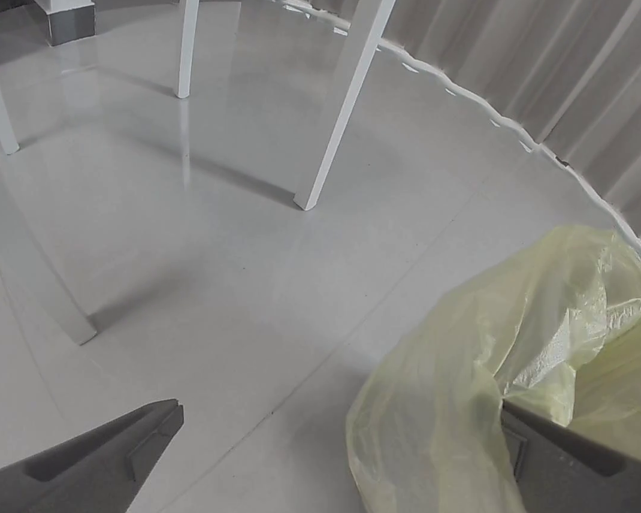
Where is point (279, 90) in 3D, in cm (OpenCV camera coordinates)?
(-9.6, -39.1, 67.5)

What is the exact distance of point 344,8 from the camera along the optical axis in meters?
1.254

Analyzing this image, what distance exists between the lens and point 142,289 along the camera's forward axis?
1.024 feet

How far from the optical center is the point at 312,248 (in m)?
0.418

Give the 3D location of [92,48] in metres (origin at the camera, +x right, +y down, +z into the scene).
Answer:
(-0.601, -0.549, 0.600)

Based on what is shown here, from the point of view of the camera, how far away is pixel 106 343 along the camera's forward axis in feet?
0.874

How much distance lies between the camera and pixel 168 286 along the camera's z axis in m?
0.324

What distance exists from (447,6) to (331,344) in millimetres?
1388

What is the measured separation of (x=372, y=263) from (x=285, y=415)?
0.774 feet

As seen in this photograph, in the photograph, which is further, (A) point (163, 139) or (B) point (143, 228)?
(A) point (163, 139)

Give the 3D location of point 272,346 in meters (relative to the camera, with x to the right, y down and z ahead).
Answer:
(-0.050, 0.096, 0.323)

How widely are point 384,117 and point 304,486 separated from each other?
776mm

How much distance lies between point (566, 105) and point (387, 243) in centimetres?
109.7

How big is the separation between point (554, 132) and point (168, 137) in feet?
4.521

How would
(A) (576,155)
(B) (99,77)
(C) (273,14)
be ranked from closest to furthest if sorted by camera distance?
(B) (99,77)
(A) (576,155)
(C) (273,14)

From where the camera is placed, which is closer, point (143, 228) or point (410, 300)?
point (143, 228)

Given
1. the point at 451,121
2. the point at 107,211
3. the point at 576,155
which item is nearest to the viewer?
the point at 107,211

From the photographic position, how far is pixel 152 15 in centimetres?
82.7

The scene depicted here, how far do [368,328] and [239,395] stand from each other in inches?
6.72

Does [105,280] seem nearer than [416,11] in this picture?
Yes

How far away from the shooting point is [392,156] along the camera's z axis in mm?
635

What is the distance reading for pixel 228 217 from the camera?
0.407m

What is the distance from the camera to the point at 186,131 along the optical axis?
0.489 metres
